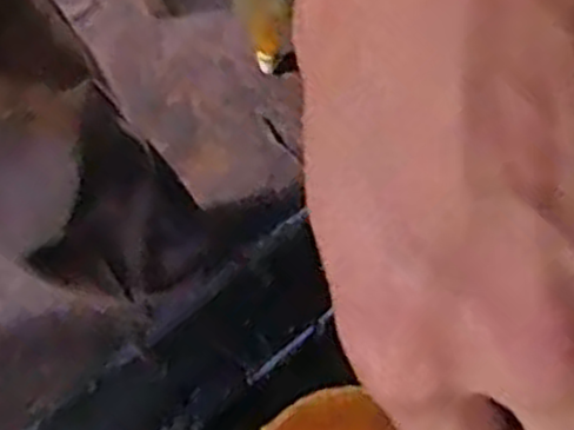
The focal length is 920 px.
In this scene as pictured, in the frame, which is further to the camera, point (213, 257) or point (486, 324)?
point (213, 257)

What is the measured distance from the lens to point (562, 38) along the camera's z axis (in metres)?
0.136

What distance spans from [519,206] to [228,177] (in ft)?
2.975

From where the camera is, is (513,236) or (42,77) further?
(42,77)

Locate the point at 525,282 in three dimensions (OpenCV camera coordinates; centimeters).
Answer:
(3.7, 1.1, 14.2)

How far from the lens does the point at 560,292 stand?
0.141m

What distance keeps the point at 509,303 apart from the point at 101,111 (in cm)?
63.3

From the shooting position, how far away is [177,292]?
0.891 meters

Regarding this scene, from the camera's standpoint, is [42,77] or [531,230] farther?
[42,77]

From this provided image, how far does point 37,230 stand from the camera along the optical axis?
72.3 centimetres

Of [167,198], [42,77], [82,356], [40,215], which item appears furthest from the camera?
[82,356]

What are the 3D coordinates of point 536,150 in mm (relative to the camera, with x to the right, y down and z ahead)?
(39, -10, 139)

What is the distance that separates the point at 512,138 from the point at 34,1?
1.571 feet

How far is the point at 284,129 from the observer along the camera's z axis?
1.053 metres

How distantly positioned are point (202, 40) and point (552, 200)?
3.335 ft

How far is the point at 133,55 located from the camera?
1.092 meters

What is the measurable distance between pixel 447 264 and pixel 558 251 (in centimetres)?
1.7

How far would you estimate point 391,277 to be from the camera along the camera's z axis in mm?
149

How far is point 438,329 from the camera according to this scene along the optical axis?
0.148 metres

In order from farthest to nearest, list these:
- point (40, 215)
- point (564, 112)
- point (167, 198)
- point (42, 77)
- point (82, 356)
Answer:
point (82, 356) → point (167, 198) → point (40, 215) → point (42, 77) → point (564, 112)

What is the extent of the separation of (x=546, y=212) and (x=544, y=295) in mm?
13

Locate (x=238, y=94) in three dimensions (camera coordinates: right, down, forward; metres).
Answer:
(-0.056, -0.140, 1.081)

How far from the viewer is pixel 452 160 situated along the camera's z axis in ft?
0.461
